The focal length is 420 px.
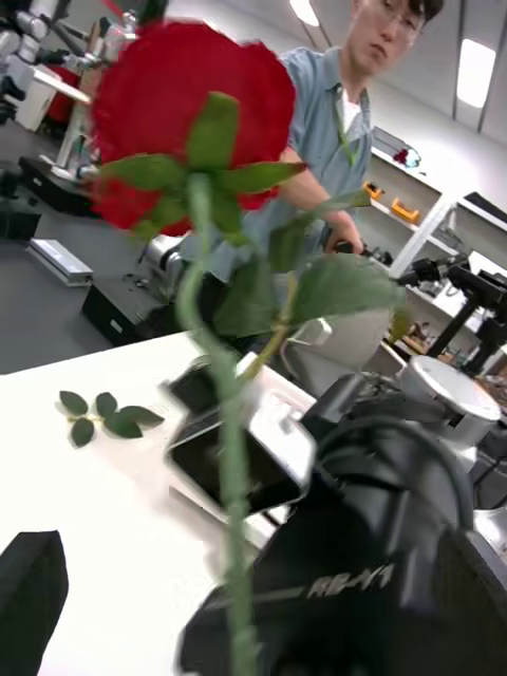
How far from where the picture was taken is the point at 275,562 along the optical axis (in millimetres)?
172

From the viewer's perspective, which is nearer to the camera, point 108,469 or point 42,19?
point 108,469

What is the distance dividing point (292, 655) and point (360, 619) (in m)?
0.031

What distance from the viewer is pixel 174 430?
64.3 cm

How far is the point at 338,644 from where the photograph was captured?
12.9 centimetres

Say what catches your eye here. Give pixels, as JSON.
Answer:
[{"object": "rose", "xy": [191, 116]}]

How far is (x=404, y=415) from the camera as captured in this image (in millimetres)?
236

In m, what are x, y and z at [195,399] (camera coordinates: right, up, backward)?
(-0.020, -0.023, -0.153)

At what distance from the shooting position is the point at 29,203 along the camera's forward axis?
8.786 feet

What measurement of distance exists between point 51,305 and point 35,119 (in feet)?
10.060

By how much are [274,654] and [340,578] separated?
35 millimetres

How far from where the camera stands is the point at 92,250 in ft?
9.826

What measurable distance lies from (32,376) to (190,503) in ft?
0.927

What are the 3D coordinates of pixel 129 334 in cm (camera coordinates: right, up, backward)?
(-63.3, 2.0, -215.4)

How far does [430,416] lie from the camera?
0.246m

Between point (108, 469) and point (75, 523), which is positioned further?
point (108, 469)

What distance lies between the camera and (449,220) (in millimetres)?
3605

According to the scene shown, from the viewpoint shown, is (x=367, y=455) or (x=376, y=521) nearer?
(x=376, y=521)
